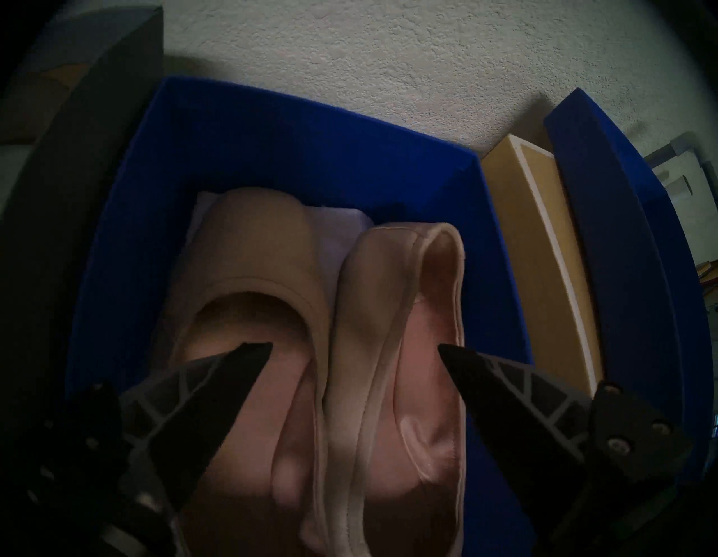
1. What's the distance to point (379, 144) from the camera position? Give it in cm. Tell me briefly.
Along the camera's viewing axis, point (379, 144) is 14.3 centimetres out.
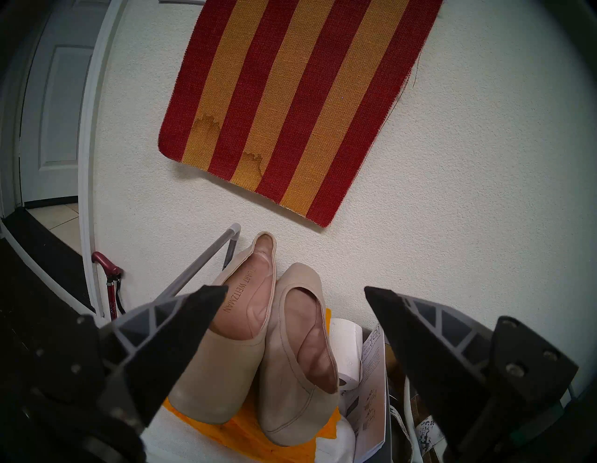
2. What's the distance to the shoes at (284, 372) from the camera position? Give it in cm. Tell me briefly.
Along the camera's viewing axis, the shoes at (284, 372) is 18.7 centimetres out.
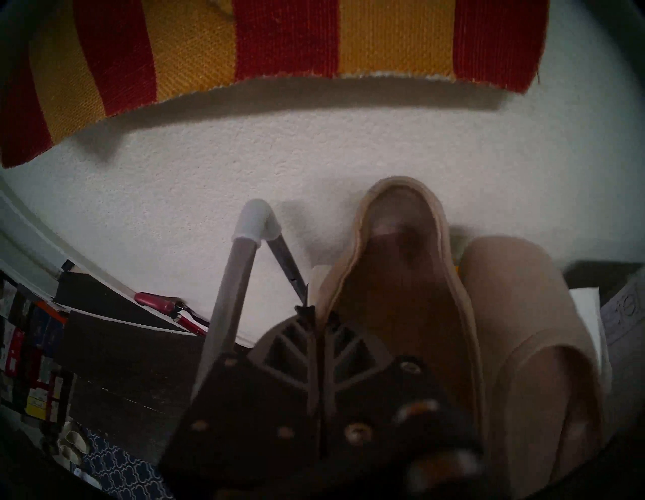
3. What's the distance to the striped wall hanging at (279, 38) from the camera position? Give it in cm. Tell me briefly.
Along the camera's viewing axis, the striped wall hanging at (279, 38) is 9.7 centimetres out.
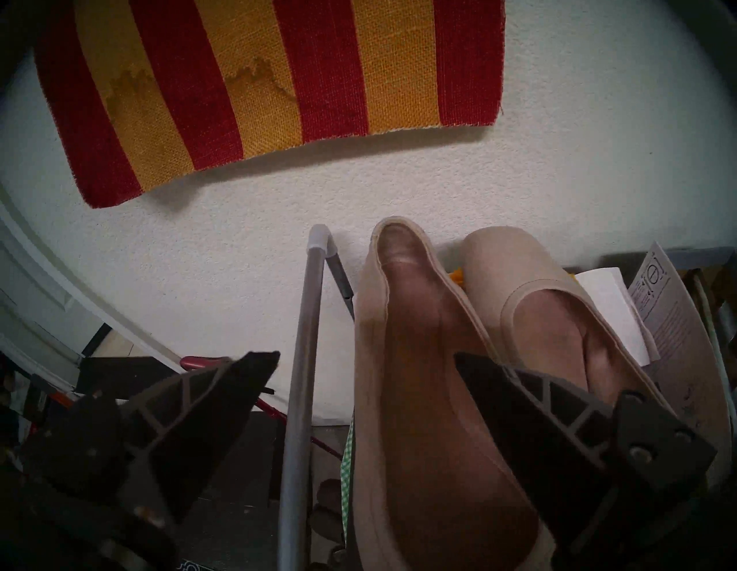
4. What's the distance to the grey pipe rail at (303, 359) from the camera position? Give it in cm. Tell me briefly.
Along the camera's viewing axis, the grey pipe rail at (303, 359) is 16.2 centimetres out.
